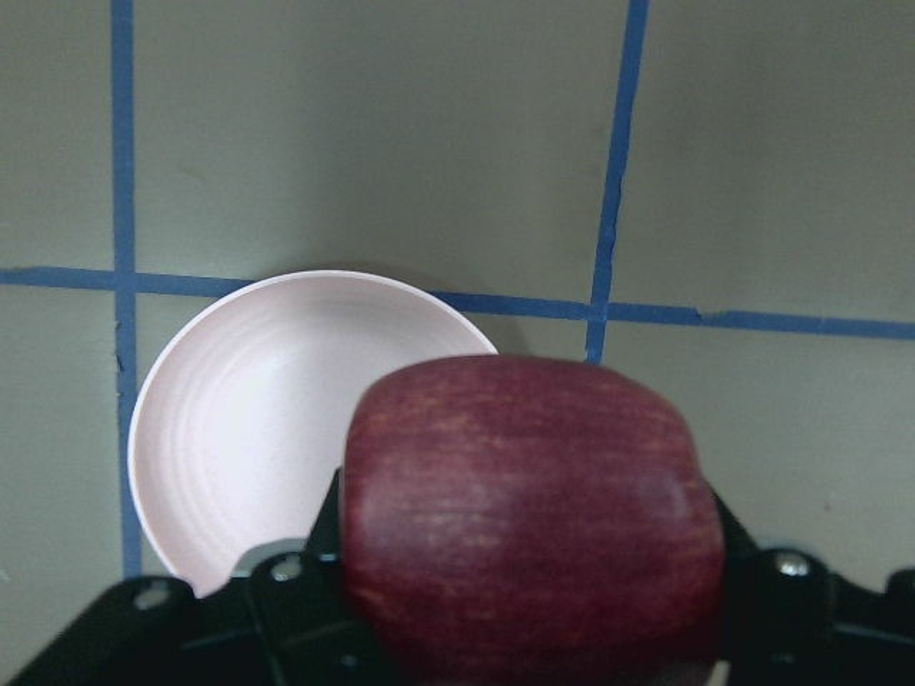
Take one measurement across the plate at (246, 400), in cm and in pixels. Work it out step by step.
Actual size ≈ 17.4 cm
Opposite edges: (143, 528), (400, 281)
Size in pixels = √((400 - 143)² + (528 - 281)²) = 356 px
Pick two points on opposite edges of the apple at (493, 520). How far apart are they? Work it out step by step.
Actual size ≈ 6.9 cm
Opposite edges: (342, 520), (718, 520)
Size in pixels = 718 - 342 = 376 px
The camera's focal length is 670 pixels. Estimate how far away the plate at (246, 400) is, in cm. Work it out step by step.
Distance from the camera = focal length × actual size / size in pixels = 670 × 17.4 / 356 = 32.7 cm
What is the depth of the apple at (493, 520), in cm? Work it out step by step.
Distance from the camera = focal length × actual size / size in pixels = 670 × 6.9 / 376 = 12.3 cm
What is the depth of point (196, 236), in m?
0.330
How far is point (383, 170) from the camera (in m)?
0.332
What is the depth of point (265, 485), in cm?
35.2
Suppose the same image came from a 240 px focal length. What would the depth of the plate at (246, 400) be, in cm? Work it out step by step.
Distance from the camera = focal length × actual size / size in pixels = 240 × 17.4 / 356 = 11.7 cm
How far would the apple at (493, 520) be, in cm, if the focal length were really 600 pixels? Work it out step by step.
Distance from the camera = focal length × actual size / size in pixels = 600 × 6.9 / 376 = 11.0 cm
